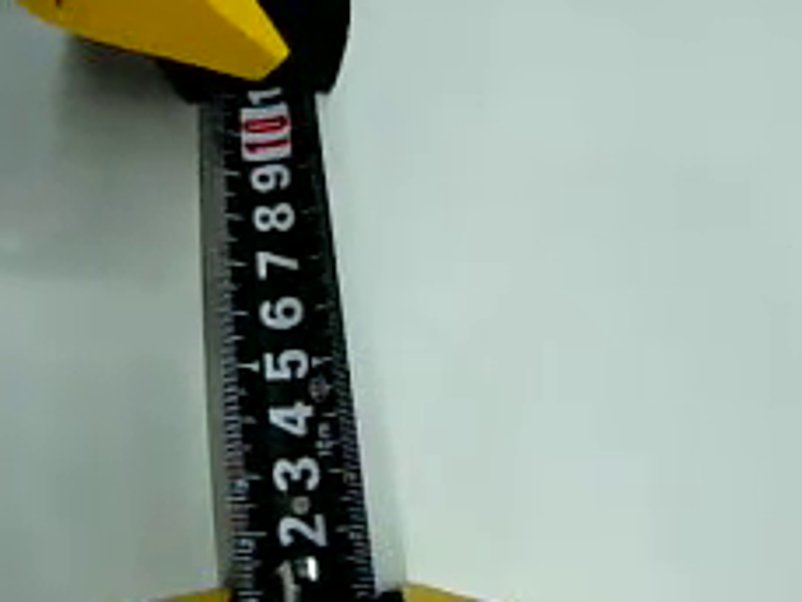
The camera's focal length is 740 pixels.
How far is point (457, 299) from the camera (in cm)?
15.2
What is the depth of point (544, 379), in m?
0.145
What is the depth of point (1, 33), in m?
0.184
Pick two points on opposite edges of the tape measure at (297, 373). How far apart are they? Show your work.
Physical span ≈ 2.3 cm
Edge pixels: (212, 382), (348, 369)
Apparent span = √((348 − 212)² + (382 − 369)²) = 137 px
